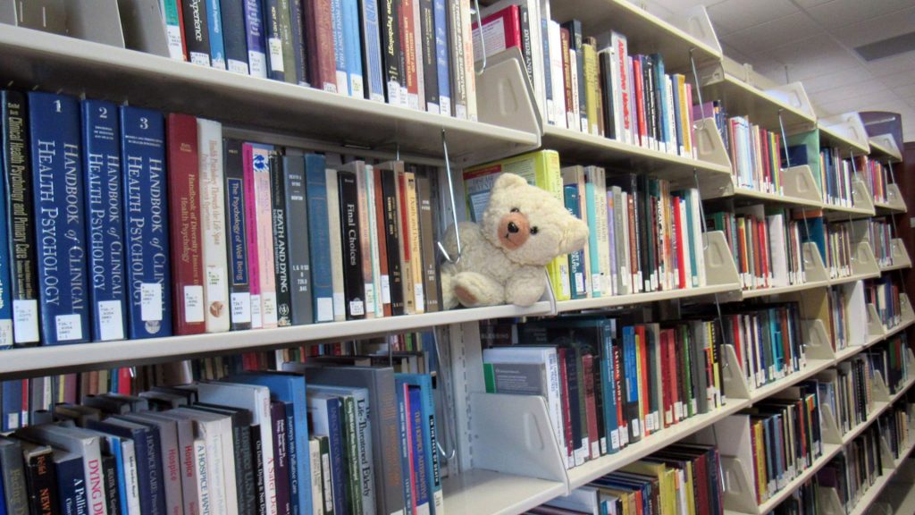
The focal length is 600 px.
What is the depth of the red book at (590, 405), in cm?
137.2
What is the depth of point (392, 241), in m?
1.004
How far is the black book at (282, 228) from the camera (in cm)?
85.3
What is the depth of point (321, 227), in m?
0.892
